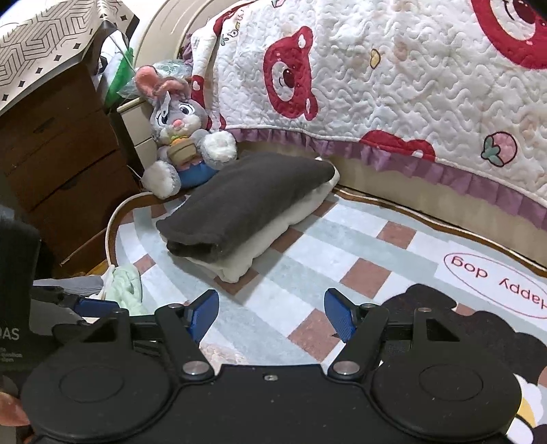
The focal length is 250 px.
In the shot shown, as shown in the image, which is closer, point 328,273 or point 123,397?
point 123,397

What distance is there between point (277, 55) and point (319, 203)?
41.2cm

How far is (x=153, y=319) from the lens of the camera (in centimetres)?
8.5

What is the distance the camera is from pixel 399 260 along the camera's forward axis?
430 mm

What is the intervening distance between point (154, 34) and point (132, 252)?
1001mm

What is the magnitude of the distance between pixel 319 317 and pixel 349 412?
35.9cm

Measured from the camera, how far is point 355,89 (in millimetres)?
454

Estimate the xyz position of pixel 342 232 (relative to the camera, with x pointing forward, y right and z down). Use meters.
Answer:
(0.524, 0.149, -0.007)

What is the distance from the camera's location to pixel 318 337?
357mm

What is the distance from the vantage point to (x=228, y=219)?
0.408 meters

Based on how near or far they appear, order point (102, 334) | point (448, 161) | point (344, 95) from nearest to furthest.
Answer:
point (102, 334)
point (448, 161)
point (344, 95)

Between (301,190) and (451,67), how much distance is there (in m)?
0.383

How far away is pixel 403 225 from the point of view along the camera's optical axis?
19.51 inches

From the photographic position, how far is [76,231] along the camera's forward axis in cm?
57.6

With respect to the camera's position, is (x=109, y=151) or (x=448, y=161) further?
(x=109, y=151)

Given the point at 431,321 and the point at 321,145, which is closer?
the point at 431,321

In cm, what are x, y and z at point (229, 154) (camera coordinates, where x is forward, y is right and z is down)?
(77.2, -12.9, -25.7)

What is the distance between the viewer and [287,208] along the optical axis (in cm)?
48.6

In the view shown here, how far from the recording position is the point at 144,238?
678 millimetres

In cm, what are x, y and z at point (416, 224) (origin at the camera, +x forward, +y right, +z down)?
(48.6, 31.3, -2.4)

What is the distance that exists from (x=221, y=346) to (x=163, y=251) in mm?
334

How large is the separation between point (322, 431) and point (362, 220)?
1.777 ft

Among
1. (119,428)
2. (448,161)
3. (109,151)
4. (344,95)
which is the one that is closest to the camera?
(119,428)
